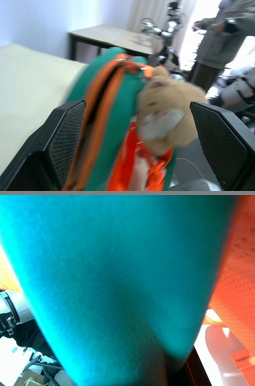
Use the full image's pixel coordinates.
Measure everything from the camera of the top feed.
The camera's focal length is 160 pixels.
> So how far away from us is point (242, 82) in this picture?
Roughly 373 millimetres
> Give me the range from the camera to point (65, 132).
Roughly 71 millimetres
> Compare the depth of point (153, 130) and point (74, 149); which is closer to the camera?
Point (74, 149)
